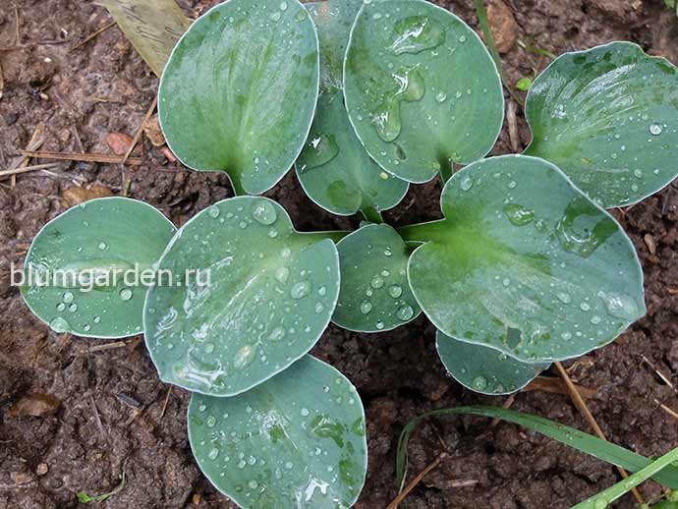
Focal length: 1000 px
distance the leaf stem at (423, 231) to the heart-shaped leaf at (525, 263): 4 centimetres
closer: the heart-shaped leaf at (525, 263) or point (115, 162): the heart-shaped leaf at (525, 263)
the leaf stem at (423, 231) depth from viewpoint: 31 centimetres
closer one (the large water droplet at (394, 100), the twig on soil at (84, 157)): the large water droplet
